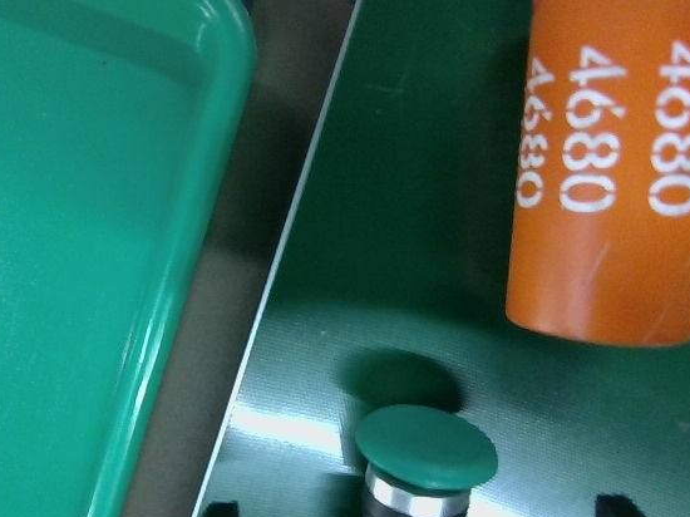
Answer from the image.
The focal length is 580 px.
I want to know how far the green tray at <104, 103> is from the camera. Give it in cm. 21.6 centimetres
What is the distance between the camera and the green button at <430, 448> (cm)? 15.0 centimetres
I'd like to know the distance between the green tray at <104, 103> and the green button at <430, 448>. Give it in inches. 6.8 inches
